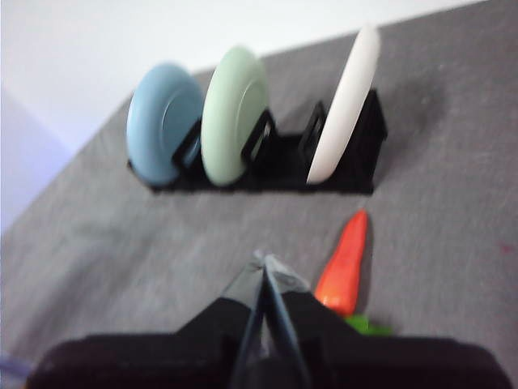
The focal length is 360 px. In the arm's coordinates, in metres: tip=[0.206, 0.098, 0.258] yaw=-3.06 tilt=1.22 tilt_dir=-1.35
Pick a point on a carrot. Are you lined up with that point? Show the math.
Carrot: at (344, 263)
Where the gripper would land if lowered straight down: below the image
Error right in the image ≈ 0.007 m
Error up in the image ≈ 0.148 m
Image right, in the arm's axes = (cos(yaw), sin(yaw)) = (cos(-3.06), sin(-3.06)) = (-0.997, -0.082)
Image up, in the arm's axes = (-sin(yaw), cos(yaw)) = (0.082, -0.997)
Move = error right × image right + error up × image up = 0.007 × (-0.997, -0.082) + 0.148 × (0.082, -0.997) = (0.005, -0.148) m
New position = tip + move = (0.206, 0.098) + (0.005, -0.148) = (0.211, -0.050) m
Distance to move = √(0.005² + (-0.148)²) = 0.148 m
Lined up (within 0.02 m)? 0.148 ≥ 0.02, so no
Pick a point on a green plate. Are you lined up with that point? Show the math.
Green plate: at (235, 113)
Where the gripper would land if lowered straight down: below the image
Error right in the image ≈ -0.081 m
Error up in the image ≈ 0.327 m
Image right, in the arm's axes = (cos(yaw), sin(yaw)) = (cos(-3.06), sin(-3.06)) = (-0.997, -0.082)
Image up, in the arm's axes = (-sin(yaw), cos(yaw)) = (0.082, -0.997)
Move = error right × image right + error up × image up = -0.081 × (-0.997, -0.082) + 0.327 × (0.082, -0.997) = (0.108, -0.319) m
New position = tip + move = (0.206, 0.098) + (0.108, -0.319) = (0.314, -0.221) m
Distance to move = √(0.108² + (-0.319)²) = 0.337 m
Lined up (within 0.02 m)? 0.337 ≥ 0.02, so no
